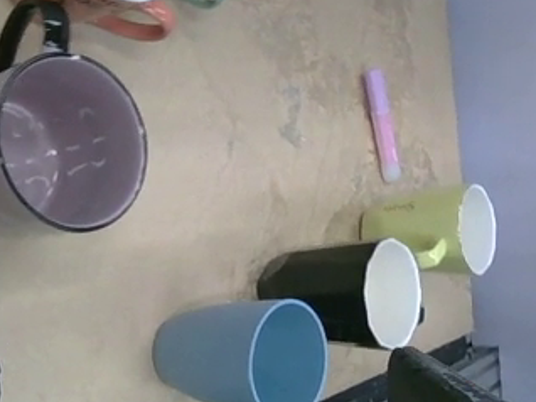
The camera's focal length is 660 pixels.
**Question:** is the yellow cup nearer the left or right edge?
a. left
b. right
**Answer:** b

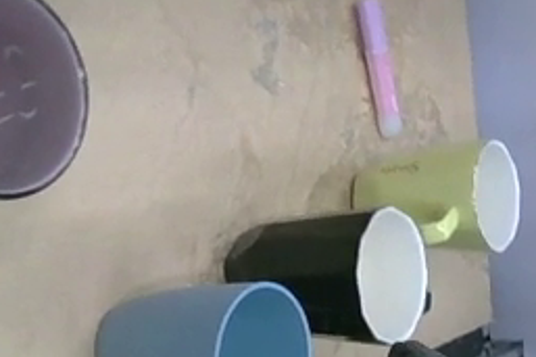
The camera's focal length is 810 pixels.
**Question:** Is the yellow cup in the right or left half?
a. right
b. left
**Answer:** a

